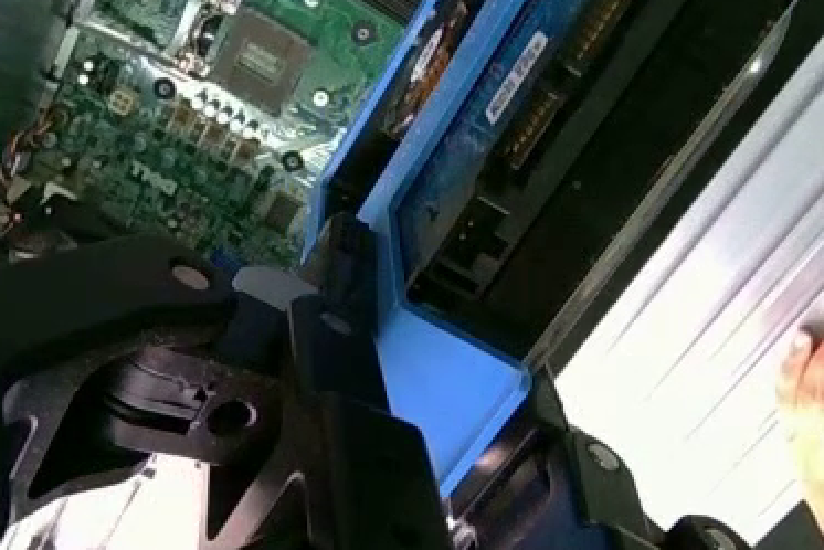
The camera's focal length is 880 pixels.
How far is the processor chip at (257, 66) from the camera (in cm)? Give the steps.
Actual size ~ 4.2 cm
Opposite edges: (240, 99), (280, 24)
Size in pixels = sqrt((280 - 240)**2 + (99 - 24)**2) = 85 px
Distance from the camera = focal length * actual size / size in pixels = 880 * 4.2 / 85 = 43.5 cm
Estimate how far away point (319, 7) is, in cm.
43.1
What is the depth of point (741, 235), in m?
0.49
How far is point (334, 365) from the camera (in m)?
0.11
